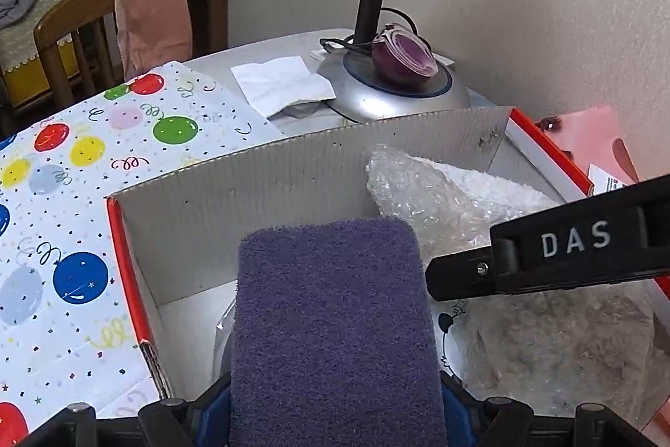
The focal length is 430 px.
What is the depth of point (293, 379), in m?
0.127
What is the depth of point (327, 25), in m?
0.677
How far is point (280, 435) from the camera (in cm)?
11.8
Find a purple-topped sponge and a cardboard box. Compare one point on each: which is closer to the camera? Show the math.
Purple-topped sponge: pixel (335, 398), depth ≈ 12.4 cm
Cardboard box: pixel (180, 226), depth ≈ 22.9 cm
Depths: 12.4 < 22.9
Answer: purple-topped sponge
